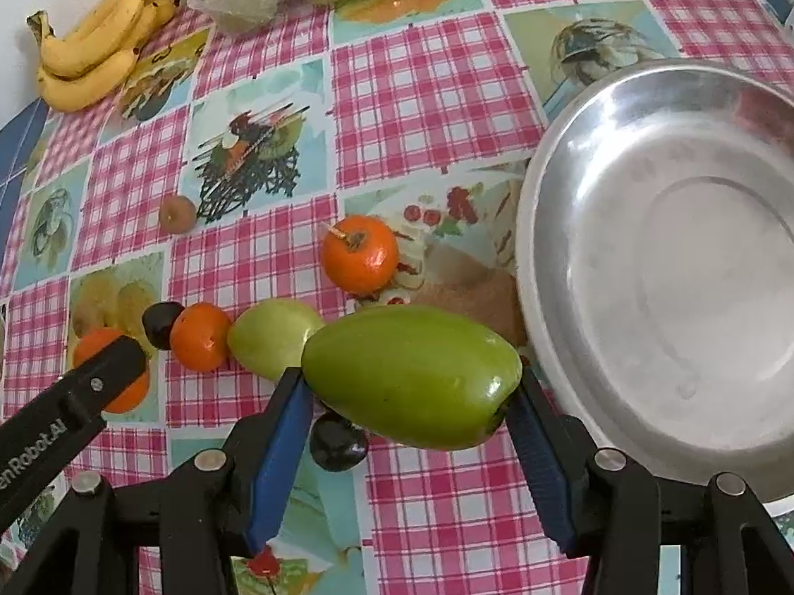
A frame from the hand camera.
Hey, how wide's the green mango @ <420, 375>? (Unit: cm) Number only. 3.4
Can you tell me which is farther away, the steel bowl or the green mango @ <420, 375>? steel bowl
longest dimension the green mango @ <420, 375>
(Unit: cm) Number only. 5.0
